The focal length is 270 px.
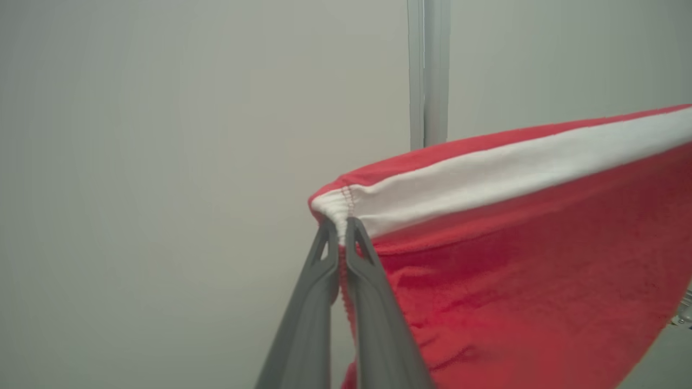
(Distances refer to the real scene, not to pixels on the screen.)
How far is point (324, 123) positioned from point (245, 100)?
11.5 centimetres

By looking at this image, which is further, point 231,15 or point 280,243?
point 280,243

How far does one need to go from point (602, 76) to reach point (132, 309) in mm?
914

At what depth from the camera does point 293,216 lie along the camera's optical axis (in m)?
0.42

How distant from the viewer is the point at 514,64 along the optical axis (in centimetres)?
49.5

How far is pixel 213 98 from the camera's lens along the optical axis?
33.8cm

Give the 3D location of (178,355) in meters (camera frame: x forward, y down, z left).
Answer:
(0.405, 0.233, 0.263)

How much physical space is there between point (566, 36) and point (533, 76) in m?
0.09

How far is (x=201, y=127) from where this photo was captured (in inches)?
13.45

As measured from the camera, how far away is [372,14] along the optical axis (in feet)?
1.26

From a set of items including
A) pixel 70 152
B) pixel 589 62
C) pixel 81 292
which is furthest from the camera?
pixel 589 62

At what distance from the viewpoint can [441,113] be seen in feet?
1.59

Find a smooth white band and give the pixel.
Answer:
(486, 184)

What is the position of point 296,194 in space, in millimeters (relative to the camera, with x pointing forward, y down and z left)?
(417, -19, 78)

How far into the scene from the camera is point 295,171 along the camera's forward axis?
1.334 feet

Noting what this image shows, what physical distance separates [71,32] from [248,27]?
0.620 ft

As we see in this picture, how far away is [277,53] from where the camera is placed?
35.2 cm

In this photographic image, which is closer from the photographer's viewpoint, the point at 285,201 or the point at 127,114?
the point at 127,114

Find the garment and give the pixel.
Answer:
(513, 259)
